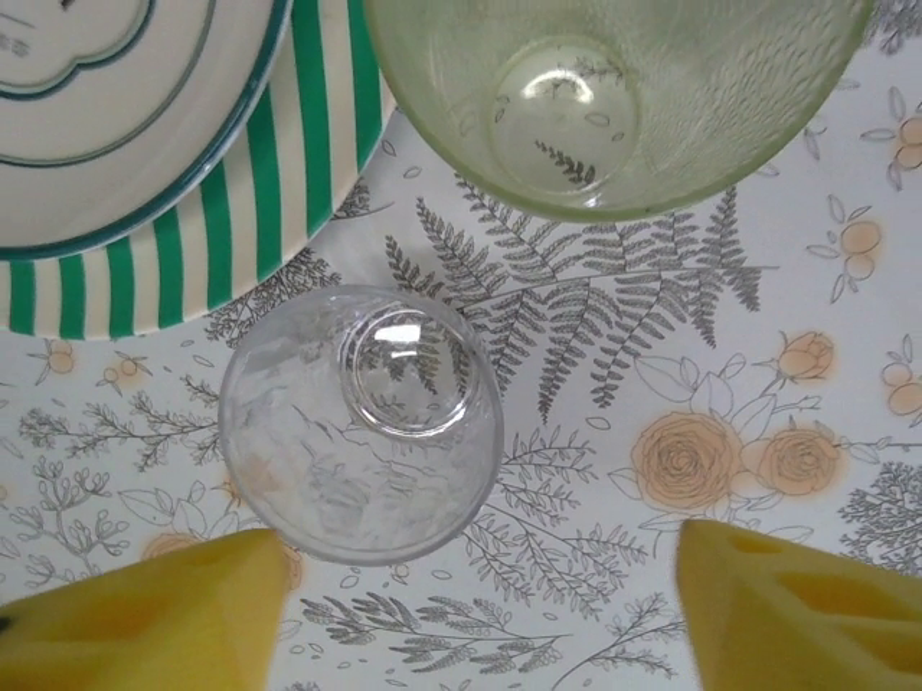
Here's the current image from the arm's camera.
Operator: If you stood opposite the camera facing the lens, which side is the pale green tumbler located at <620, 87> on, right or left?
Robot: left
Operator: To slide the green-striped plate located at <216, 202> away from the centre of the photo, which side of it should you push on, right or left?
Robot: right
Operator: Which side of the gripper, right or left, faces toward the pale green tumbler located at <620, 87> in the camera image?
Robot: right
